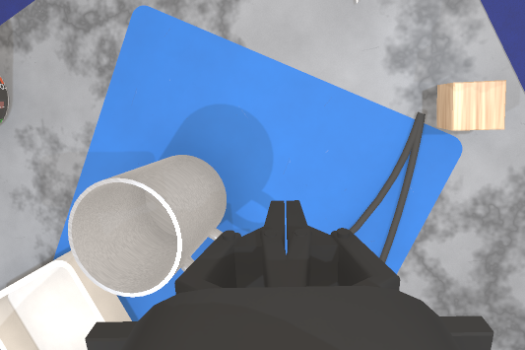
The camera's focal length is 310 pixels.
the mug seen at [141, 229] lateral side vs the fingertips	left
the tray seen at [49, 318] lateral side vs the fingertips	left
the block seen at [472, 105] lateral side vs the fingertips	right
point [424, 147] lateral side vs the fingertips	right
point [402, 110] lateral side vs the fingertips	right
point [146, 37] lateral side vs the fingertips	left
